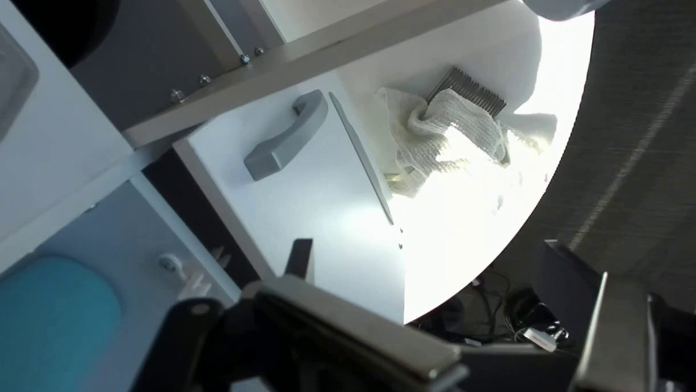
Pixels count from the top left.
Assess if the spot at (95, 111) is at a larger distance from the camera than the spot at (585, 114). (yes/no)

No

How far is the spot at (433, 234) away from the spot at (6, 354), in inches? A rough figure will do.

Roughly 20 inches

Can you tell how much farther the camera is from the spot at (121, 143) than from the spot at (489, 376), in inches? A rough figure will do.

Roughly 4 inches

